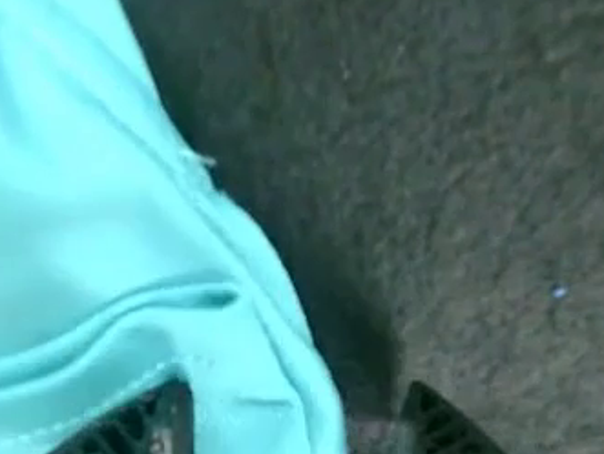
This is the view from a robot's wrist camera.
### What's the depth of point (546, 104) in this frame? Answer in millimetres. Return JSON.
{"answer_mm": 131}

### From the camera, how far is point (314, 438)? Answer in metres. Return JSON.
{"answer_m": 0.132}

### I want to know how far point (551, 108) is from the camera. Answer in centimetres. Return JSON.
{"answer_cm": 13.1}

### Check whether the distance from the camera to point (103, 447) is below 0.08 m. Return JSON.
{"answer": false}

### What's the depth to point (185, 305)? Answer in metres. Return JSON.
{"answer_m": 0.128}

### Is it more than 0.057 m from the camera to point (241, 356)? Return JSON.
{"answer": true}

